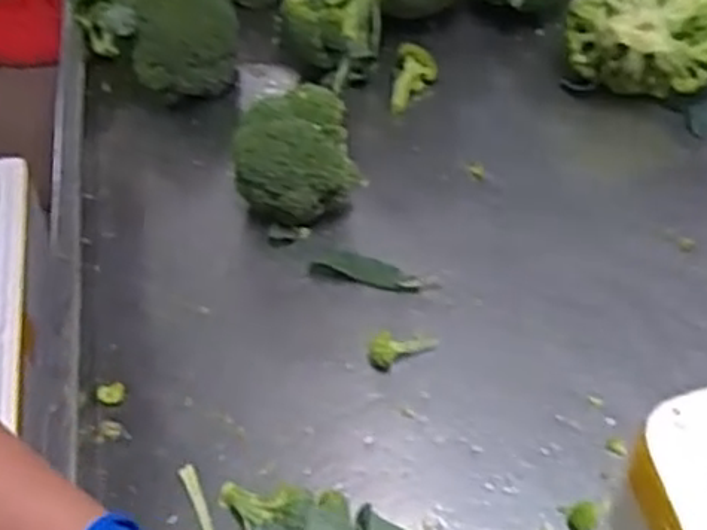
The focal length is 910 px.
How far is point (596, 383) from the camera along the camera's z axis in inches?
26.44

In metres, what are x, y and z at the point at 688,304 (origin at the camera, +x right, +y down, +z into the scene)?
(0.262, 0.031, 0.716)

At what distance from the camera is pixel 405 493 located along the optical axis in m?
0.610

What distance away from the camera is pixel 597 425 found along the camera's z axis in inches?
25.49

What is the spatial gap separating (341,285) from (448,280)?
0.280ft

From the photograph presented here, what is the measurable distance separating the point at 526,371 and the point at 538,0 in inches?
16.34

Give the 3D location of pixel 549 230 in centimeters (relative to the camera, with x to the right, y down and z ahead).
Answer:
(16.8, -3.0, 77.9)

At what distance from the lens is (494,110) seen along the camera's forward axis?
2.871 feet

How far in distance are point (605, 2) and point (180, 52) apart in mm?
393

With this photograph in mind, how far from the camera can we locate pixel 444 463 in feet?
2.054

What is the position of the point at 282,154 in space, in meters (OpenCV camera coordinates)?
(-0.056, -0.086, 0.711)

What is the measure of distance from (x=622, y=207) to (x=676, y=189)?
53 mm

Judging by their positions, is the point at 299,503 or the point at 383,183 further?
the point at 383,183

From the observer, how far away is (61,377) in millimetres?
653

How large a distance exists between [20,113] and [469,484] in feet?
5.848

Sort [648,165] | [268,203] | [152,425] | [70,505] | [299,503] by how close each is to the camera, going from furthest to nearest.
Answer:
1. [648,165]
2. [268,203]
3. [152,425]
4. [299,503]
5. [70,505]

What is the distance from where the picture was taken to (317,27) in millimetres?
832

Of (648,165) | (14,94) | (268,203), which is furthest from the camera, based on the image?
(14,94)

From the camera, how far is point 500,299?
28.64 inches

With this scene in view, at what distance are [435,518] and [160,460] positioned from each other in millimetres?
195

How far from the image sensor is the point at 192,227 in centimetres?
78.5

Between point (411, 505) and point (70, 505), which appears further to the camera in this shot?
point (411, 505)
